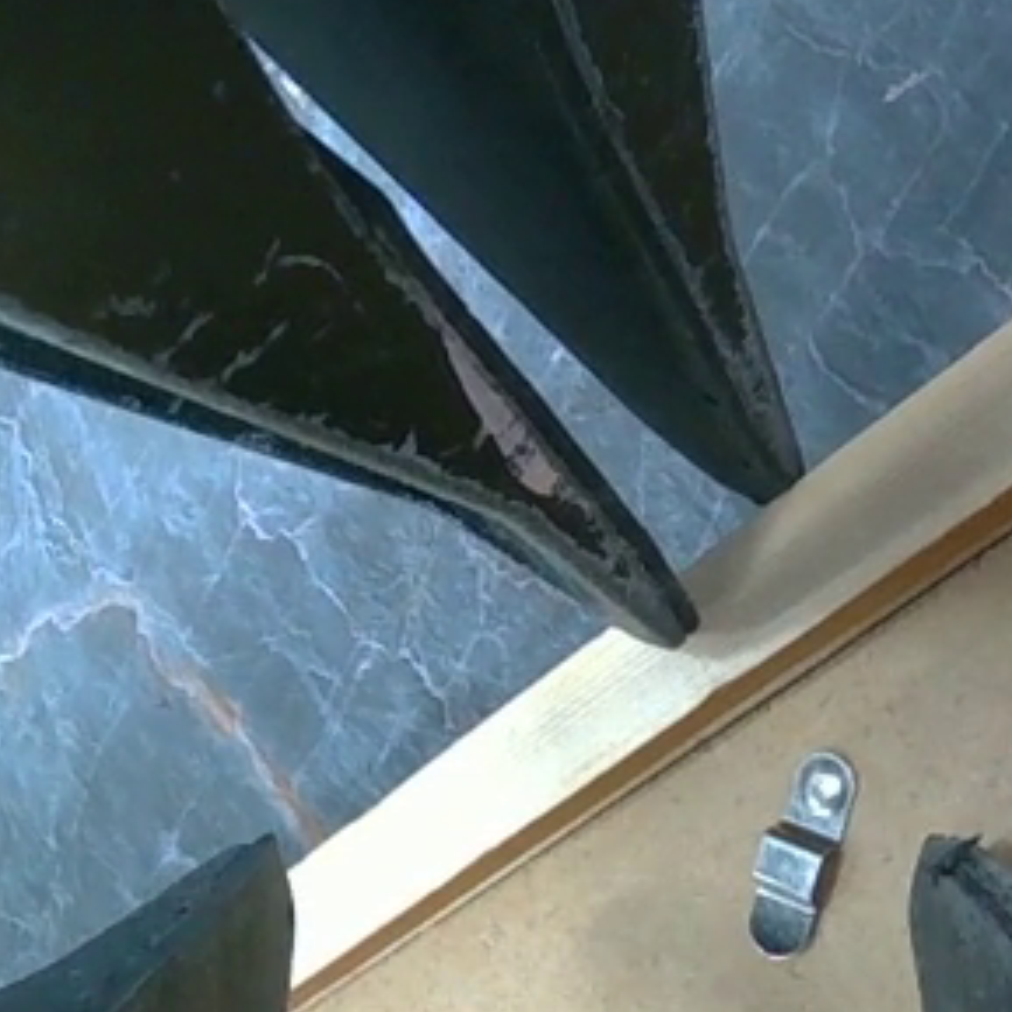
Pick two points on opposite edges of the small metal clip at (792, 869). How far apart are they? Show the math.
Physical span ≈ 2.3 cm
Edge pixels: (769, 953), (826, 754)
Span in pixels = √((826 − 769)² + (953 − 754)²) = 207 px
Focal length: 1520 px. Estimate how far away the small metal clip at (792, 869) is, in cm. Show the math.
Distance from the camera = focal length × physical span ÷ span in pixels = 1520 × 2.3 ÷ 207 = 16.9 cm
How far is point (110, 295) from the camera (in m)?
0.08
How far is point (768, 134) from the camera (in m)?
0.19
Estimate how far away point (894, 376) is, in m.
0.17
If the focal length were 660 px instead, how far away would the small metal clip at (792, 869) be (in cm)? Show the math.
Distance from the camera = focal length × physical span ÷ span in pixels = 660 × 2.3 ÷ 207 = 7.3 cm
